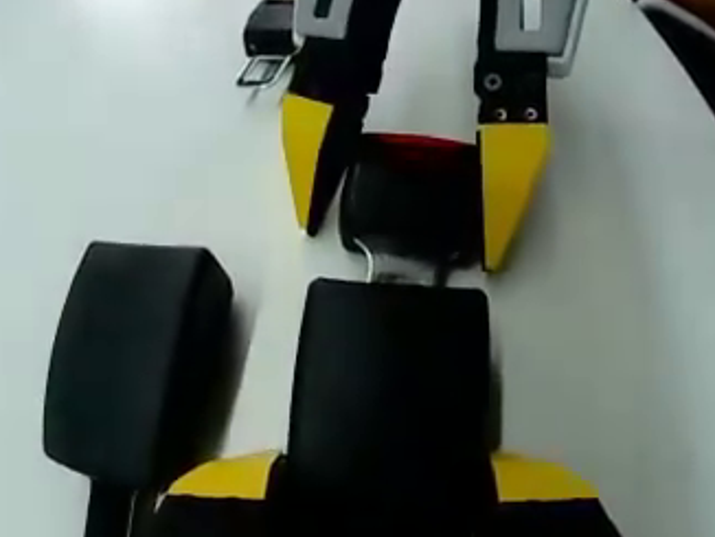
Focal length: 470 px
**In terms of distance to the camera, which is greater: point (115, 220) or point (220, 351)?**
The more distant is point (115, 220).

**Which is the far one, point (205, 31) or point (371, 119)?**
That would be point (205, 31).

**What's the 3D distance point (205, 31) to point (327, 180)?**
19.9 cm or so.

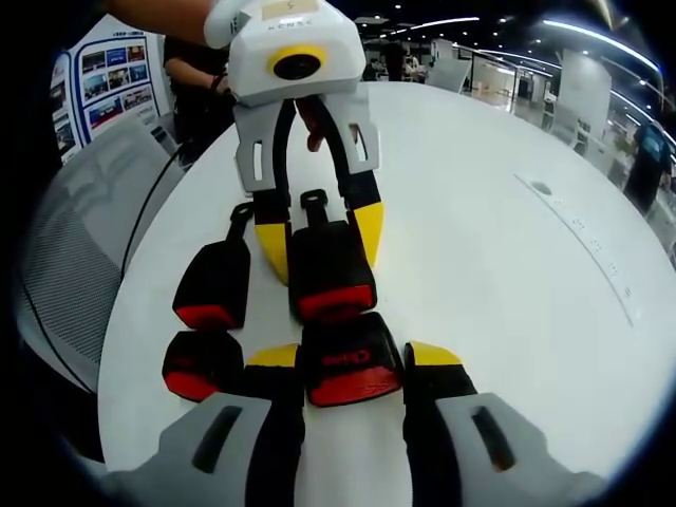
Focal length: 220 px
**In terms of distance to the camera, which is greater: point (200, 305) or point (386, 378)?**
The more distant is point (200, 305).

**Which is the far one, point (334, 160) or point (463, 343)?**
That would be point (334, 160).

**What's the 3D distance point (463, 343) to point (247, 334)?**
14.5 cm or so.

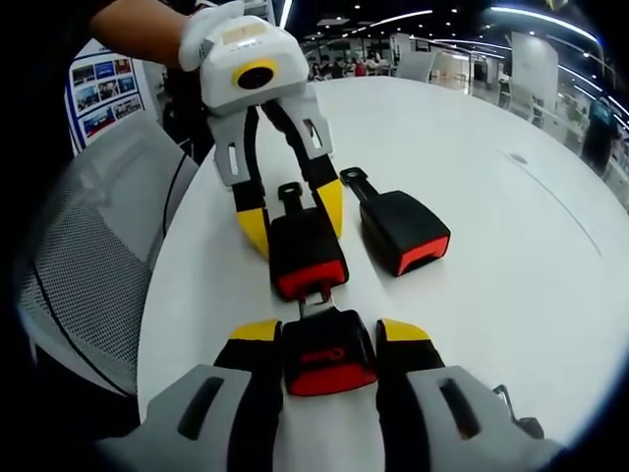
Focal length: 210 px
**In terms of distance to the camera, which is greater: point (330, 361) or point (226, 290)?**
The more distant is point (226, 290).

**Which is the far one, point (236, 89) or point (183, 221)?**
That would be point (183, 221).

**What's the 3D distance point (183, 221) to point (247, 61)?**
24.5 cm or so.

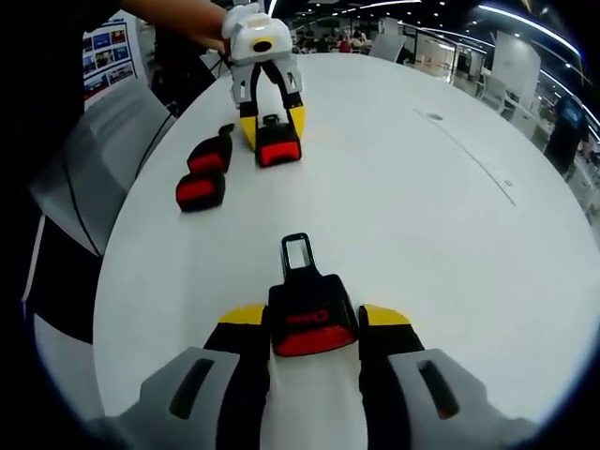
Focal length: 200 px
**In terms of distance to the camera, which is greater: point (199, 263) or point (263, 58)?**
The more distant is point (263, 58).

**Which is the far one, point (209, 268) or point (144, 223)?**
That would be point (144, 223).

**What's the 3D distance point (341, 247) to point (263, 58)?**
24.8 cm or so.

